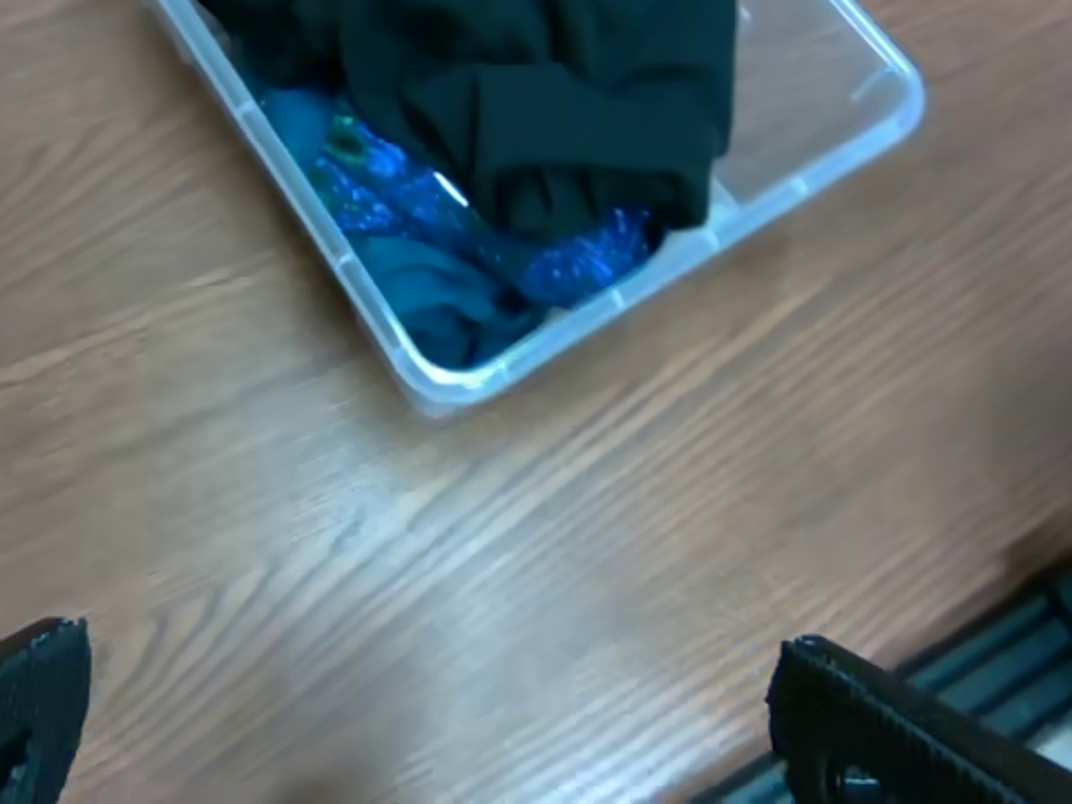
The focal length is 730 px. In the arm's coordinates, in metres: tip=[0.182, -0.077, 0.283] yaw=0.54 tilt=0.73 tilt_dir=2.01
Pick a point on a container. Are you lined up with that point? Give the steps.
Container: pixel (827, 79)
Going straight down, the gripper lands at: (382, 619)
Offset right in the image ≈ 0.210 m
Offset up in the image ≈ 0.257 m
Image right, in the arm's axes = (cos(yaw), sin(yaw)) = (cos(0.54), sin(0.54)) = (0.858, 0.514)
Image up, in the arm's axes = (-sin(yaw), cos(yaw)) = (-0.514, 0.858)
Move = offset right * image right + offset up * image up = 0.210 * (0.858, 0.514) + 0.257 * (-0.514, 0.858) = (0.048, 0.328) m
Goal = tip + move = (0.182, -0.077) + (0.048, 0.328) = (0.230, 0.251) m
Length of the move = sqrt(0.048^2 + 0.328^2) = 0.331 m
Lined up (within 0.02 m)? 0.331 >= 0.02, so no
